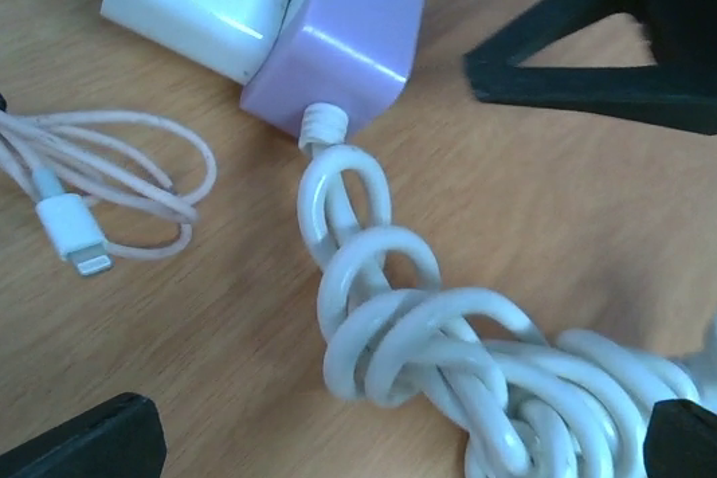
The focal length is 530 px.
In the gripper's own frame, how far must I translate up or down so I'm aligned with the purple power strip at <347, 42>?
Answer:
Up by 5.9 centimetres
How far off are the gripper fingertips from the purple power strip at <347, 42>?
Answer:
Approximately 9.2 centimetres
